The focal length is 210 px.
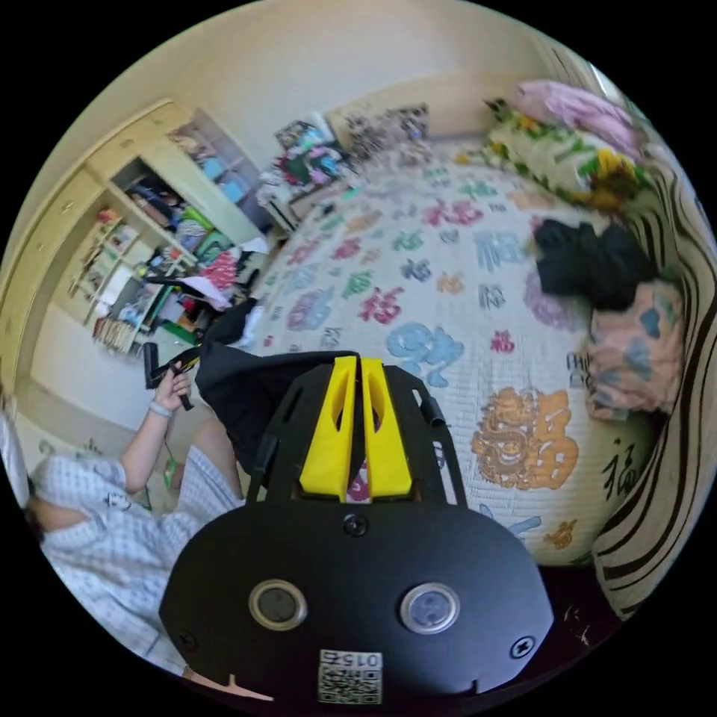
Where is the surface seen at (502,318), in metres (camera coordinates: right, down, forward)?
(0.244, -0.080, 0.308)

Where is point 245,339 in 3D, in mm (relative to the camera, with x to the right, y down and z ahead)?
(-387, -87, 638)

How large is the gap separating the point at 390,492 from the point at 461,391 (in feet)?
0.909

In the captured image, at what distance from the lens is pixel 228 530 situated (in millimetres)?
39

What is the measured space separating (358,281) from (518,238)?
0.417 m

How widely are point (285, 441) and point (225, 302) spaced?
1318 millimetres

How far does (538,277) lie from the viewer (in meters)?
0.300

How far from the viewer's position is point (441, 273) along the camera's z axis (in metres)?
0.405

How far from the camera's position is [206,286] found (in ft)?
3.172

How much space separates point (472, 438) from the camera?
0.850 ft

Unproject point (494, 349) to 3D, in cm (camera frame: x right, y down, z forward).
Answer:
(21.5, -2.5, 29.5)

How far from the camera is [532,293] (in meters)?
0.295

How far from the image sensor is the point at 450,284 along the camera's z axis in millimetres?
384

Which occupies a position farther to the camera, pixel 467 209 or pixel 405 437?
pixel 467 209

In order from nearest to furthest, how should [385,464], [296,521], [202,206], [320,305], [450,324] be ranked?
[296,521] → [385,464] → [450,324] → [320,305] → [202,206]

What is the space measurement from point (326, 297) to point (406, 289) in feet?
0.754

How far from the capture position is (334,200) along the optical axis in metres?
0.978

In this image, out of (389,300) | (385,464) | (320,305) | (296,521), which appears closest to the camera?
(296,521)

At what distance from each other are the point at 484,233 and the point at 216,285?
1.294 metres

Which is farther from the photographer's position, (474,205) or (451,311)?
(474,205)

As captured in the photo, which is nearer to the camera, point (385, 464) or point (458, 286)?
point (385, 464)

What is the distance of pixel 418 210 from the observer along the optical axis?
55.6 centimetres

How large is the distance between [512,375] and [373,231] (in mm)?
603
